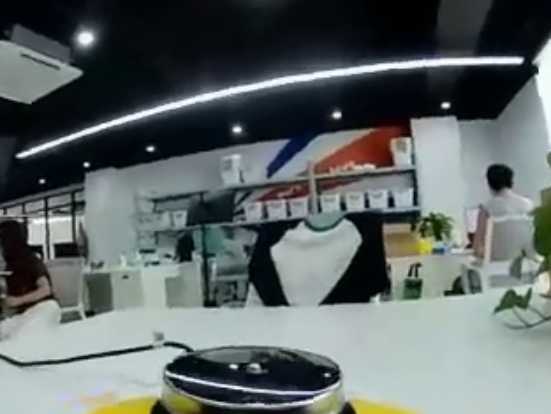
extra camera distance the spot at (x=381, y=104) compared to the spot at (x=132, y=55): 1.7 m
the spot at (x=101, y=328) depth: 0.8 m
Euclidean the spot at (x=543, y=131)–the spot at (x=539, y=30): 1.1 m
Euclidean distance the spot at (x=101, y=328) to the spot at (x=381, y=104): 5.1 m
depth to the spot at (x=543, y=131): 3.2 m
